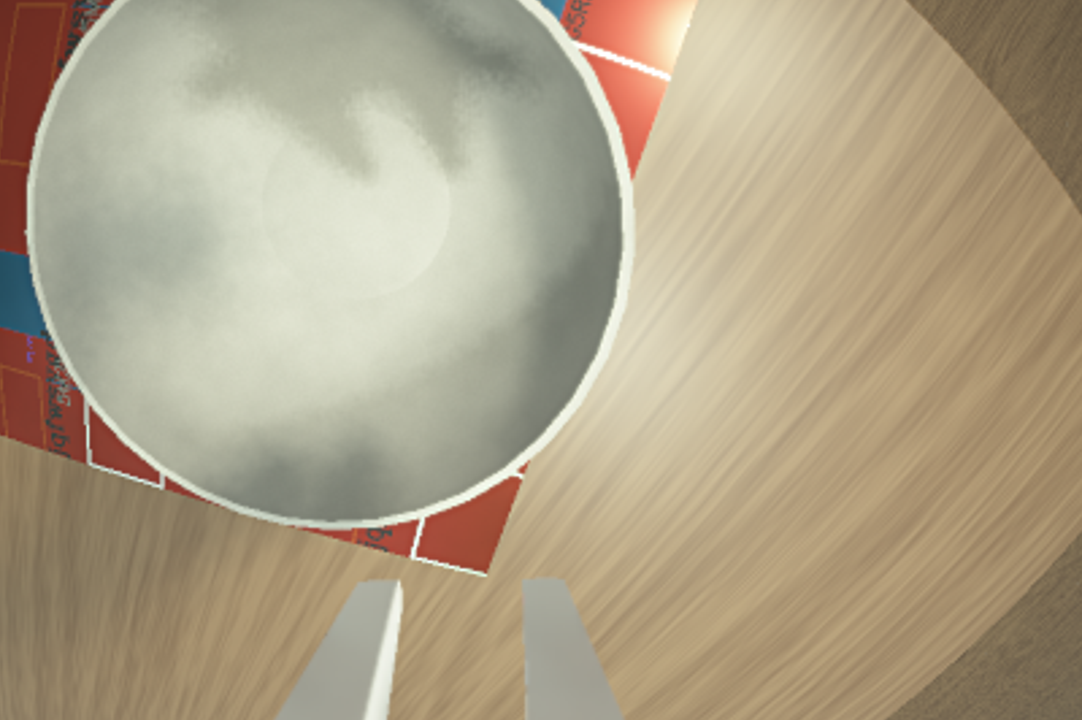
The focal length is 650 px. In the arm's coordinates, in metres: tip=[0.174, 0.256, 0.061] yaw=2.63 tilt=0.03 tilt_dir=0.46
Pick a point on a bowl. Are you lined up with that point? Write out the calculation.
Bowl: at (331, 231)
Where the gripper would land: (487, 336)
Error right in the image ≈ -0.058 m
Error up in the image ≈ 0.038 m
Image right, in the arm's axes = (cos(yaw), sin(yaw)) = (cos(2.63), sin(2.63)) = (-0.872, 0.490)
Image up, in the arm's axes = (-sin(yaw), cos(yaw)) = (-0.490, -0.872)
Move = error right × image right + error up × image up = -0.058 × (-0.872, 0.490) + 0.038 × (-0.490, -0.872) = (0.032, -0.062) m
Goal = tip + move = (0.174, 0.256) + (0.032, -0.062) = (0.206, 0.194) m
Distance to move = √(0.032² + (-0.062)²) = 0.070 m
Lined up (within 0.02 m)? 0.070 ≥ 0.02, so no
